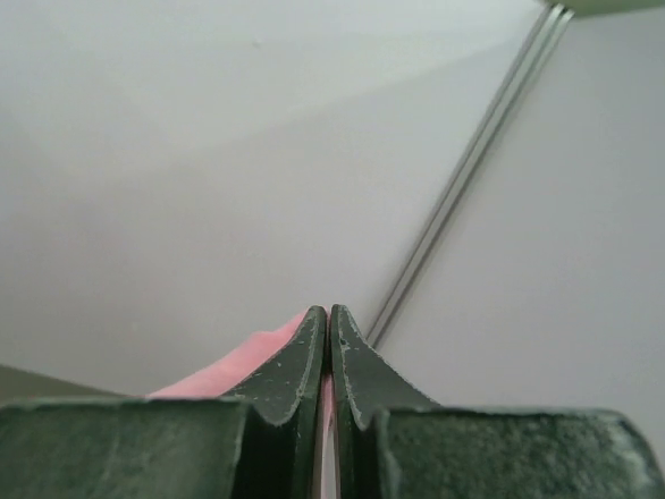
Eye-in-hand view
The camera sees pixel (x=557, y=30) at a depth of 65.3 centimetres.
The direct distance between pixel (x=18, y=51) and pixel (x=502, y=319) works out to 80.7 centimetres.
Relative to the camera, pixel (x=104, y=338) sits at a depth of 83.0 centimetres.
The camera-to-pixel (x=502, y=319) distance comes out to 69.1 centimetres.
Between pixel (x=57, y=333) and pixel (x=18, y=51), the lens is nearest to pixel (x=18, y=51).
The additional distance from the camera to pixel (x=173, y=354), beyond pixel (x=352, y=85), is 17.9 centimetres.
